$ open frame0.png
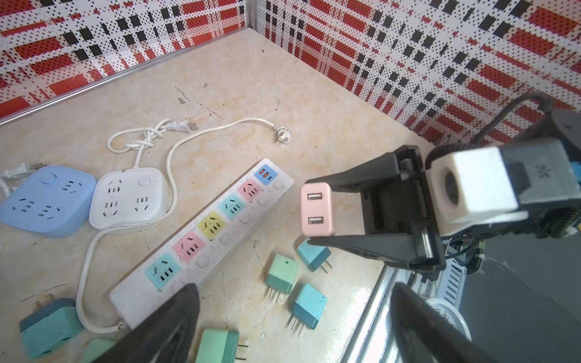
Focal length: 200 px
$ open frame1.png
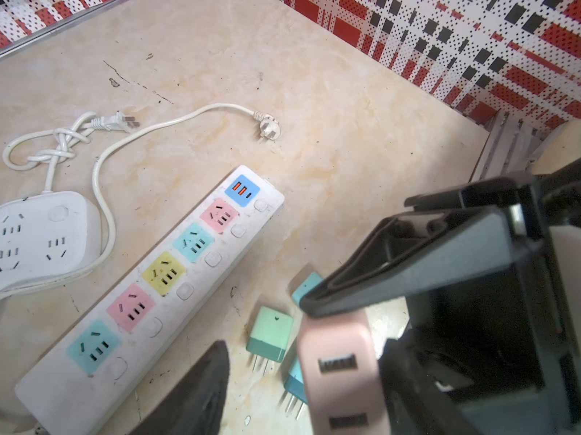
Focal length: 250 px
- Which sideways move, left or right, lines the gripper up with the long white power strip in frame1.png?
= left
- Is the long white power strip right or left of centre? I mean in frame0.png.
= left
